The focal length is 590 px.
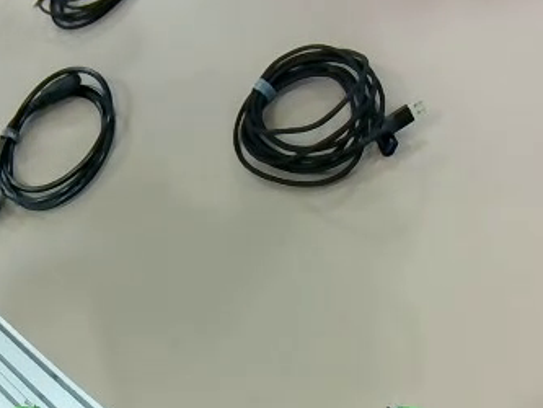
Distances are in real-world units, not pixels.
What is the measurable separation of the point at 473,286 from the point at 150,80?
1.227 ft

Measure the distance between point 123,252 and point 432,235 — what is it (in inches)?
10.48

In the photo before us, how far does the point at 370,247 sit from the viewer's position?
0.448 metres

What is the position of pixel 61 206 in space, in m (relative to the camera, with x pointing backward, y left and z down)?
(-0.557, 0.207, 0.000)

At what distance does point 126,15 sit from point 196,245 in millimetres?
320

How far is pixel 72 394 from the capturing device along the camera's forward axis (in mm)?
628

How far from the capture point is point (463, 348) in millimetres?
395

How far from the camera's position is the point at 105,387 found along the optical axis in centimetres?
45.9

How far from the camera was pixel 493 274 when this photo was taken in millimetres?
412

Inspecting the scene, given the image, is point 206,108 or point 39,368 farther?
point 39,368

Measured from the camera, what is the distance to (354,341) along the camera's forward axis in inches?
16.53

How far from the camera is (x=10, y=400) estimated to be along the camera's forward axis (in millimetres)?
651

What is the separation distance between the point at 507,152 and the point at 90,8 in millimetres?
490

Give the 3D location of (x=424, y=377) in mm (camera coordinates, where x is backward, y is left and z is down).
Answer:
(-394, -110, 119)

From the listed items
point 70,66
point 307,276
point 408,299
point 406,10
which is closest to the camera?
point 408,299

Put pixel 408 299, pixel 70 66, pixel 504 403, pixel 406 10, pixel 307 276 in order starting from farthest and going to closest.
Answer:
pixel 70 66 → pixel 406 10 → pixel 307 276 → pixel 408 299 → pixel 504 403

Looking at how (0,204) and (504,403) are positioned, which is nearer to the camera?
(504,403)

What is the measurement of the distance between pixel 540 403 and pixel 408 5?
0.371m

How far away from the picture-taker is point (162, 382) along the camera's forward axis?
44.8 centimetres

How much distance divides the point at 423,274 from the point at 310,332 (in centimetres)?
9.4

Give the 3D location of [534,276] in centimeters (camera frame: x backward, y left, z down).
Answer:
(-40.2, -19.4, 4.8)

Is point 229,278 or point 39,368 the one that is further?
point 39,368

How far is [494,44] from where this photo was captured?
49.3 cm
